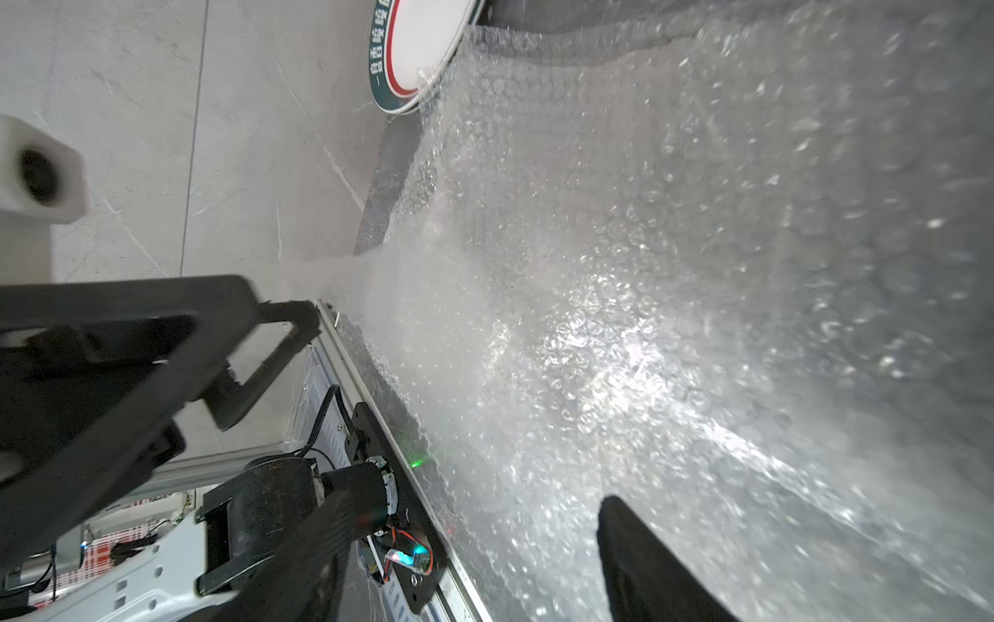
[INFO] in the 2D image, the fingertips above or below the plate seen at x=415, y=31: Below
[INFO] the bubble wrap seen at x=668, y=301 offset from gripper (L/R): 9.2 cm right
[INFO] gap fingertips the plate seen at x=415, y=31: 41.5 cm
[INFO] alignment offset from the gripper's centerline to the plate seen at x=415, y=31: 7.2 cm left, then 16.8 cm up
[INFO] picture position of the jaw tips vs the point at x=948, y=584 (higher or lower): Higher
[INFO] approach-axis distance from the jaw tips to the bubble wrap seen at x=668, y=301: 9.8 cm
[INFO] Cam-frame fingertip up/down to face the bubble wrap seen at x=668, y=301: Up
